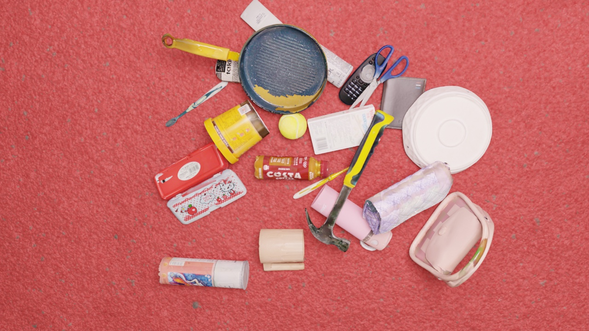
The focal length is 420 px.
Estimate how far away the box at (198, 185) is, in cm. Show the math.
Edges: (167, 206), (231, 170)
Actual size ~ 18.0 cm
Apparent size = sqrt((231 - 167)**2 + (206 - 170)**2) = 73 px
Distance from the camera = focal length * actual size / apparent size = 420 * 18.0 / 73 = 103.6 cm
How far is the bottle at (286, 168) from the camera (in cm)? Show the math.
Edges: (253, 166), (328, 168)
Actual size ~ 17.7 cm
Apparent size = sqrt((328 - 253)**2 + (168 - 166)**2) = 75 px
Distance from the camera = focal length * actual size / apparent size = 420 * 17.7 / 75 = 99.1 cm
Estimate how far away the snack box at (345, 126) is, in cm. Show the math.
Edges: (307, 126), (375, 110)
Actual size ~ 16.2 cm
Apparent size = sqrt((375 - 307)**2 + (126 - 110)**2) = 70 px
Distance from the camera = focal length * actual size / apparent size = 420 * 16.2 / 70 = 97.2 cm
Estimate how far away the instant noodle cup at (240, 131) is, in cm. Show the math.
Edges: (215, 145), (259, 115)
Actual size ~ 12.2 cm
Apparent size = sqrt((259 - 215)**2 + (145 - 115)**2) = 53 px
Distance from the camera = focal length * actual size / apparent size = 420 * 12.2 / 53 = 96.7 cm
